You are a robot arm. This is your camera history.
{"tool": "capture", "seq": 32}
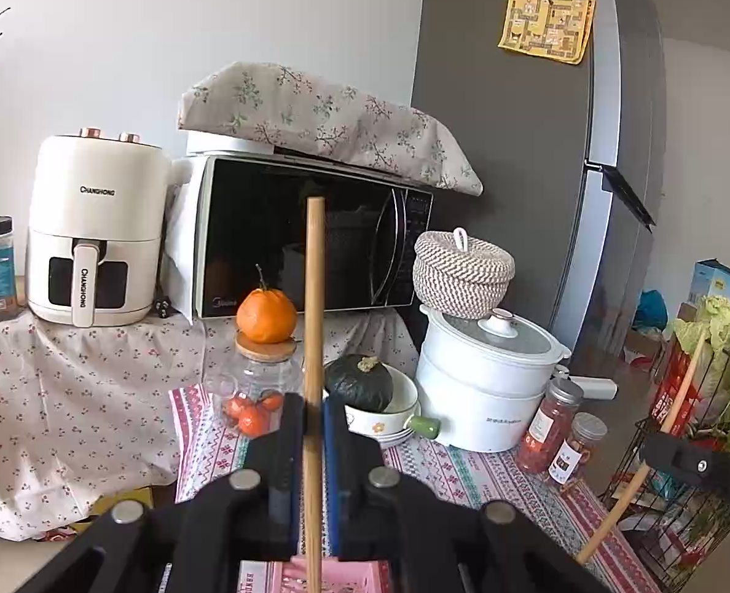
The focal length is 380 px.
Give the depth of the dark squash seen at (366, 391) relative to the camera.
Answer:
approximately 49.3 centimeters
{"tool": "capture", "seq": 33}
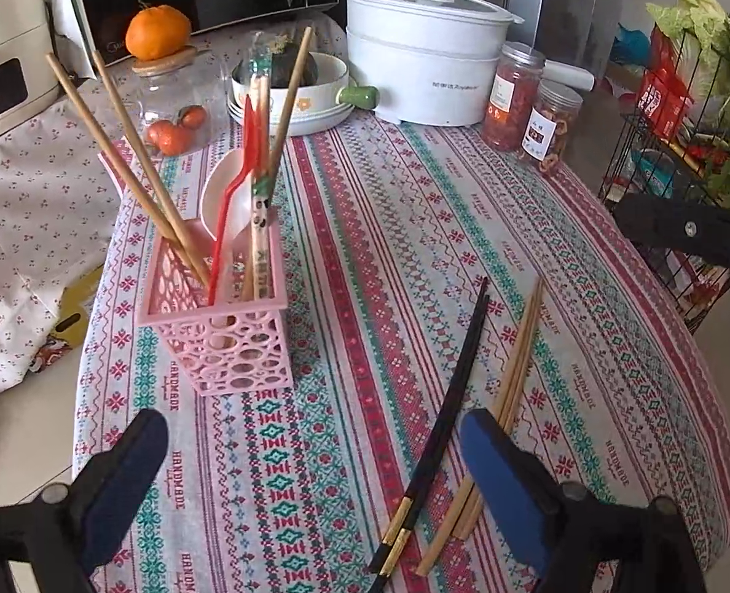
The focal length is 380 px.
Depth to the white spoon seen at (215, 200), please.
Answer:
approximately 18.3 centimeters
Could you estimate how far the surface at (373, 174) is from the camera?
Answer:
approximately 40.4 centimeters
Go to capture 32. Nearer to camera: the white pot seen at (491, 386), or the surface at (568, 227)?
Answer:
the white pot seen at (491, 386)
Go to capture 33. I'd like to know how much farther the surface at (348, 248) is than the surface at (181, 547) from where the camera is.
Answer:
approximately 16.0 centimeters
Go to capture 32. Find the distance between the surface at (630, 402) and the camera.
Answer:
approximately 166.5 centimeters
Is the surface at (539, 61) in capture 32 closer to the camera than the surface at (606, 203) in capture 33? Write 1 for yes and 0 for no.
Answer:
0
